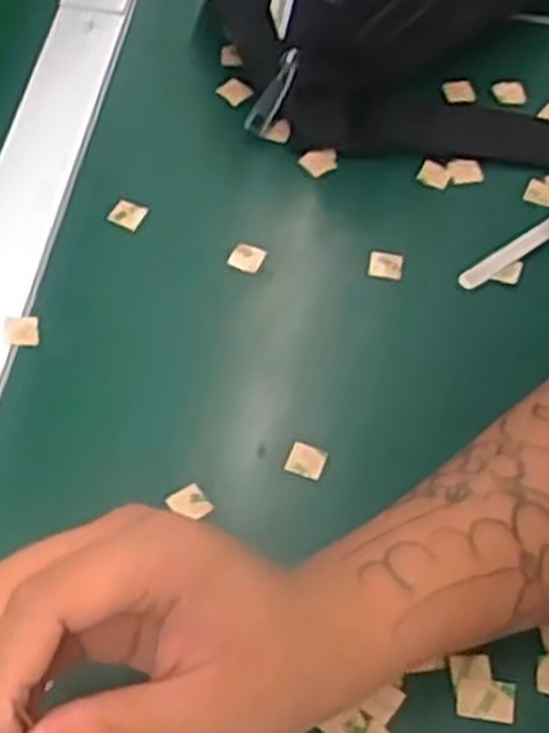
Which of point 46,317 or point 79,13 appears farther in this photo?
point 79,13

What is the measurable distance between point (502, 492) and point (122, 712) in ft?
0.530

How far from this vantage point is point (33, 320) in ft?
1.489

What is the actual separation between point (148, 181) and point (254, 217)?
0.188 feet

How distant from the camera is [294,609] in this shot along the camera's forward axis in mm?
298

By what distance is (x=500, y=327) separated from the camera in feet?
1.620

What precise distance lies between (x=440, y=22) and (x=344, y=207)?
0.114m

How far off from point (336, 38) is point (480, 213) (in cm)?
11.7

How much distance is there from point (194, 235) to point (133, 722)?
29.4 cm

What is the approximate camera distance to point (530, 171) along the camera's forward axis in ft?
1.812

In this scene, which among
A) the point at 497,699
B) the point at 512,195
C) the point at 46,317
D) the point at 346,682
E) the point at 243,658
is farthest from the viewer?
the point at 512,195

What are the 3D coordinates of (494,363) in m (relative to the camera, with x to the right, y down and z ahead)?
(0.104, 0.000, 0.483)

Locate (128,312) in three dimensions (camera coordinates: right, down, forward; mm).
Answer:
(-70, -25, 471)

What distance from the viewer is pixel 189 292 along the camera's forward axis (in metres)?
0.483

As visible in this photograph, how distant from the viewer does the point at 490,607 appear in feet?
1.111

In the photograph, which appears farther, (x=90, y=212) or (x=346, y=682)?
(x=90, y=212)

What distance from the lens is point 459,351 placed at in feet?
1.590

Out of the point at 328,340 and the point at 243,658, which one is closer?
the point at 243,658

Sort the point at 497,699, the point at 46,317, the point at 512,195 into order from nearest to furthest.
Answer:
1. the point at 497,699
2. the point at 46,317
3. the point at 512,195

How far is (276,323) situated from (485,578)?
18.7 centimetres

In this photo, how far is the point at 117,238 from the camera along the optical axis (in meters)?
0.494

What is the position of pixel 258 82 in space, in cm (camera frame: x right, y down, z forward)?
(-1.0, -15.3, 56.4)

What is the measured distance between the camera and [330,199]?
0.531m
